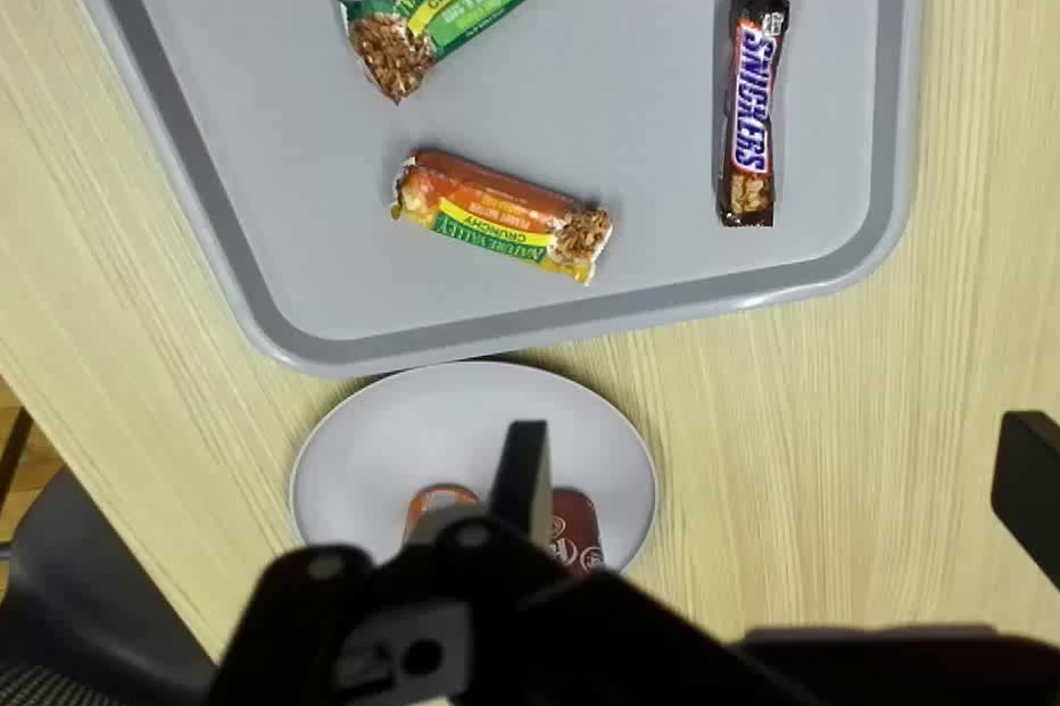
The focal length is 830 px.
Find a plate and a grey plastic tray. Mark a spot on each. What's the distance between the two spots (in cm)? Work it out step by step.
Plate: at (410, 437), depth ≈ 58.1 cm
Grey plastic tray: at (571, 101), depth ≈ 46.4 cm
Gap across the image ≈ 22.9 cm
Depth gap = 58.1 − 46.4 = 11.7 cm
Distance = √(gap across the image² + depth gap²) = √(22.9² + 11.7²) = 25.7 cm
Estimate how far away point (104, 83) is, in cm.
43.6
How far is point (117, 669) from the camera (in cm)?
104.4
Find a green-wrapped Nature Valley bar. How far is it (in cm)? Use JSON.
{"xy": [424, 14], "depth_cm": 40.8}
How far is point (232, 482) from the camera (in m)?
0.59
